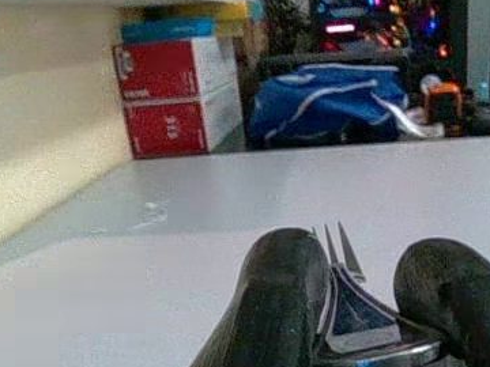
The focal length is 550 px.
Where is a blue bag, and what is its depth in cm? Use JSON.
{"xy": [324, 102], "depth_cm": 97.9}
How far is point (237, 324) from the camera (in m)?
0.068
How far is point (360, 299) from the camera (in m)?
0.104
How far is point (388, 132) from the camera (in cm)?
100.7
